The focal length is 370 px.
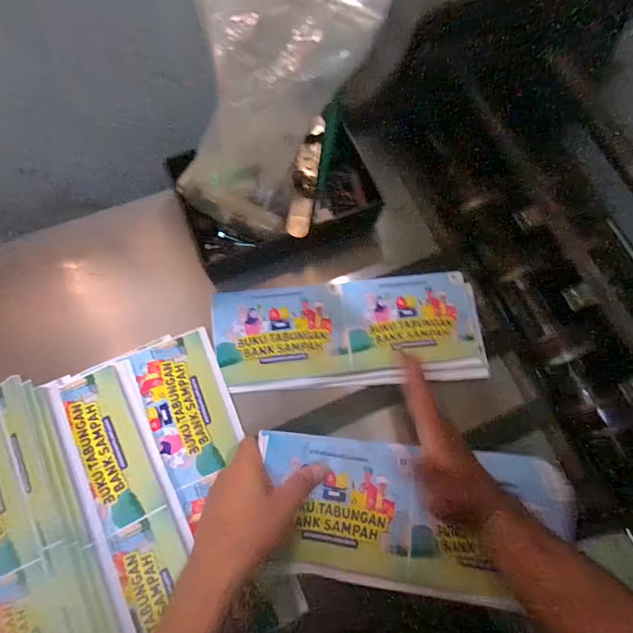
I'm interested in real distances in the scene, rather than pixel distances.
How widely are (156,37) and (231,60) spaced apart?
0.451 m

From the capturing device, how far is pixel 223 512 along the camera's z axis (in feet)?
1.025

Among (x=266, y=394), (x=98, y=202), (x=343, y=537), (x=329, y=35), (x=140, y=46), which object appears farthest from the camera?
(x=98, y=202)

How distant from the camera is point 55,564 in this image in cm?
31.7

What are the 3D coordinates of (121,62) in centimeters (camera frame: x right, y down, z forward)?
(-33.3, -43.5, 63.0)

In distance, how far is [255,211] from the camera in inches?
16.49

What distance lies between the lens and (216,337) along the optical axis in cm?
42.1

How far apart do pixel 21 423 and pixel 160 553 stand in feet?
0.583

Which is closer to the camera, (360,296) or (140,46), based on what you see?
(360,296)

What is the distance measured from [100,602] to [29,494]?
0.113 metres

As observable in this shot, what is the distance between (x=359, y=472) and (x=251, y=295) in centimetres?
22.9

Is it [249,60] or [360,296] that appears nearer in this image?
[249,60]

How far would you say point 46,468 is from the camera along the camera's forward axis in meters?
0.336

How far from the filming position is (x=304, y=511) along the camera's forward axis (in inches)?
14.18

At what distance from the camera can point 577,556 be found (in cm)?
33.8

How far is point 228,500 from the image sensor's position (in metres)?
0.321

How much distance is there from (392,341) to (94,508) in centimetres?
34.4

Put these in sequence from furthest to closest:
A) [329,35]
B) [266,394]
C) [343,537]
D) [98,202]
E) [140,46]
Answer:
[98,202], [140,46], [266,394], [343,537], [329,35]

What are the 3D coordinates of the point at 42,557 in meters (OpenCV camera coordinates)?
(-0.237, 0.209, 0.319)

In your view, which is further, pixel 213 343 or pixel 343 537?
pixel 213 343

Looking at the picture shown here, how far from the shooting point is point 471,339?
44.4 cm

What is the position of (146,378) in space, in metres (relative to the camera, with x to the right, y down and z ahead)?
(-0.187, 0.068, 0.404)

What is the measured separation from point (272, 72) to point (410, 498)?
0.424 m
